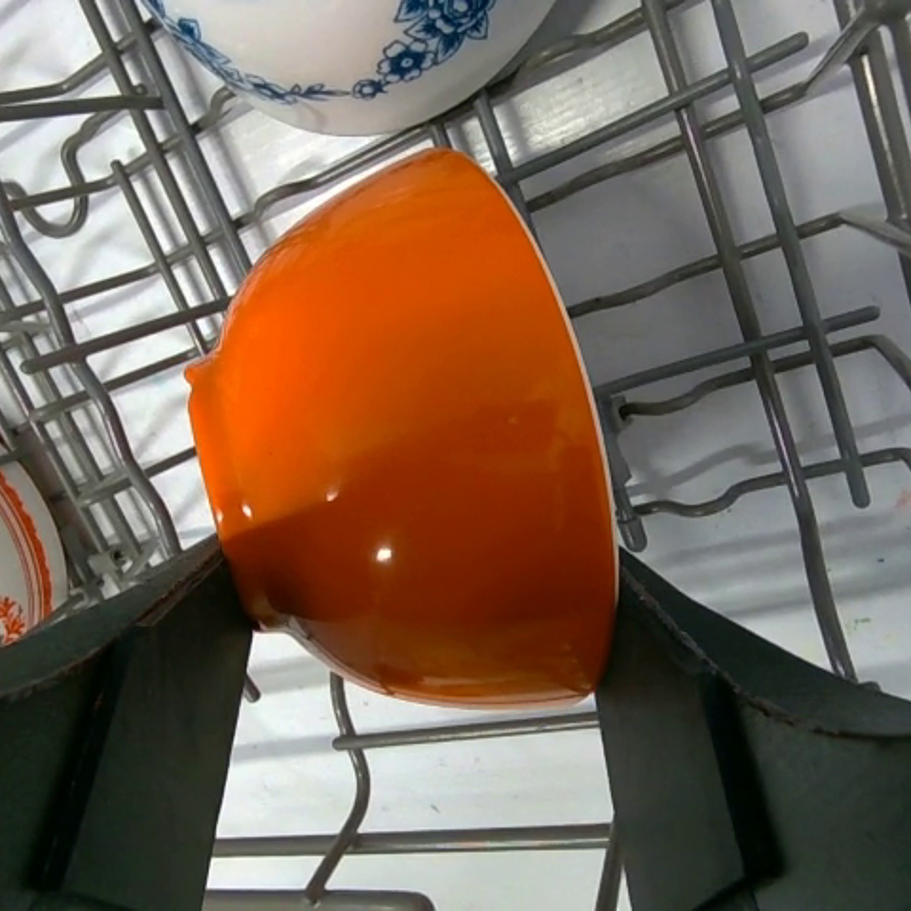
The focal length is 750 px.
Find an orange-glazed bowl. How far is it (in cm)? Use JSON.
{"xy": [393, 418], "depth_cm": 10.8}
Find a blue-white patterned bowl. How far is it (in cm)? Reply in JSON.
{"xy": [352, 67], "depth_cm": 15.4}
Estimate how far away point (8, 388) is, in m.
0.28
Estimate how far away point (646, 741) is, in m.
0.10
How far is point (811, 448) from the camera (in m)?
0.19
